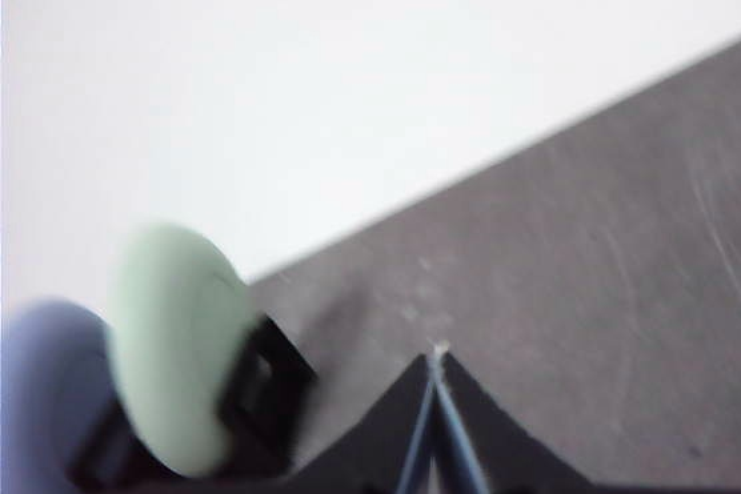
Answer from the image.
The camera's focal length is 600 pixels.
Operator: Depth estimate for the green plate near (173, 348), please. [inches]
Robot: around 16.2 in
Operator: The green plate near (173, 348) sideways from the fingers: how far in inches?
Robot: left by 7.0 in
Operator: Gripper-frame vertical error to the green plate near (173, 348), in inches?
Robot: down by 5.4 in
